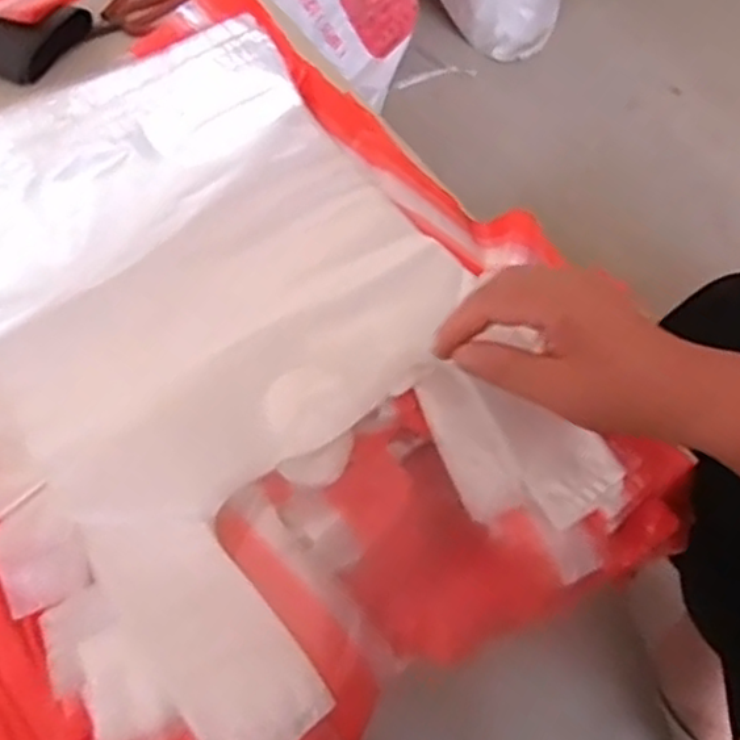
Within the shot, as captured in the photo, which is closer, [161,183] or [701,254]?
[161,183]

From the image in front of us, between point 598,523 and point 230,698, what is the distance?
224mm

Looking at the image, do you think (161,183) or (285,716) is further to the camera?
(161,183)

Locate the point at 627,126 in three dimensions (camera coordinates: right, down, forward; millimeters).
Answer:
(431, -405, 1364)

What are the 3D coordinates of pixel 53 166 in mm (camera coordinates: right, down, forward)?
(-208, -136, 570)

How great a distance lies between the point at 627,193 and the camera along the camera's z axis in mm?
1330

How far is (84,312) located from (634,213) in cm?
97.4

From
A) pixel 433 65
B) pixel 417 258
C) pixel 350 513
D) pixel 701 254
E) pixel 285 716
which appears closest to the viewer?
pixel 285 716

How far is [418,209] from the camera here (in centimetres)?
60.5

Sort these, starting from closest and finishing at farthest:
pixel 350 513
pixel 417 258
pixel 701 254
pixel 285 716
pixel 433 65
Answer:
1. pixel 285 716
2. pixel 350 513
3. pixel 417 258
4. pixel 701 254
5. pixel 433 65

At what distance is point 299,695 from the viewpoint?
469 mm

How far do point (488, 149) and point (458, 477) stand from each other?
0.958 meters

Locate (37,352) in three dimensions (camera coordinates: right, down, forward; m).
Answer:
(-0.211, -0.013, 0.569)

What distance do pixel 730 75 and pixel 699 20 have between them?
0.127 m

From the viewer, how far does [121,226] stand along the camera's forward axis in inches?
23.80

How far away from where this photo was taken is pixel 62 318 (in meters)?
0.586

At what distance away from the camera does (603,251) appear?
4.310 feet

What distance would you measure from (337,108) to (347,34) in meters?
0.682

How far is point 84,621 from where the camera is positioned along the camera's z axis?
0.506 metres

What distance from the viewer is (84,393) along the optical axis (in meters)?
0.546

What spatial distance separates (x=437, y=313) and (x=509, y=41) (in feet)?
3.420

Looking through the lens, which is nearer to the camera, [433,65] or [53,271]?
[53,271]

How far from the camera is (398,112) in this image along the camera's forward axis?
1.407 meters
